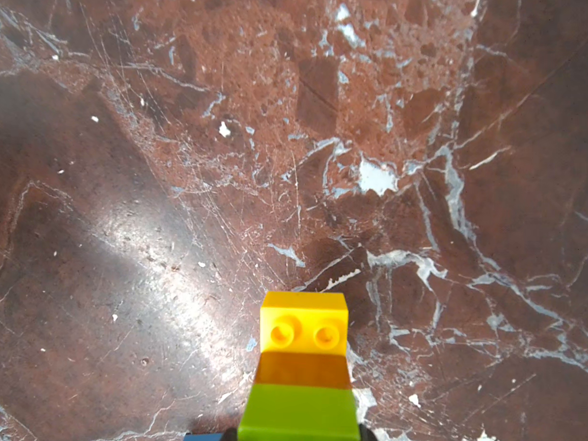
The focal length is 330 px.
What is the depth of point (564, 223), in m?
0.165
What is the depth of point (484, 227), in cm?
16.7
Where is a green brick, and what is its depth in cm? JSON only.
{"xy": [298, 429], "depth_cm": 8.7}
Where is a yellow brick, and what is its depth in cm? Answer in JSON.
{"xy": [304, 320], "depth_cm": 12.1}
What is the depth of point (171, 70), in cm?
15.7
